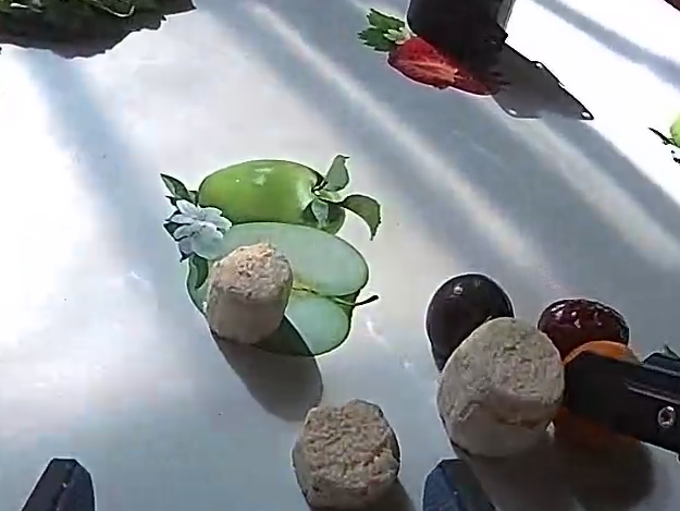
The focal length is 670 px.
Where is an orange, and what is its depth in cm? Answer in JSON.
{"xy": [579, 434], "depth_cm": 17.5}
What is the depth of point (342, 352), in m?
0.197
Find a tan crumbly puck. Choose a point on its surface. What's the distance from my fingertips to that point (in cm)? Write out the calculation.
Where the fingertips would meet: pixel (258, 469), depth ≈ 13.1 cm
Tan crumbly puck: pixel (344, 453), depth ≈ 15.7 cm
Forward = object depth − fingertip depth = 15.7 − 13.1 = 2.6 cm
Right of the fingertips ≈ 2.1 cm
Down from the fingertips ≈ 0.3 cm
Distance = √(forward² + right² + down²) = √(2.6² + 2.1² + 0.3²) = 3.4 cm
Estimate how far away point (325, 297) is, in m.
0.211
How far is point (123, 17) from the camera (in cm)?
32.4
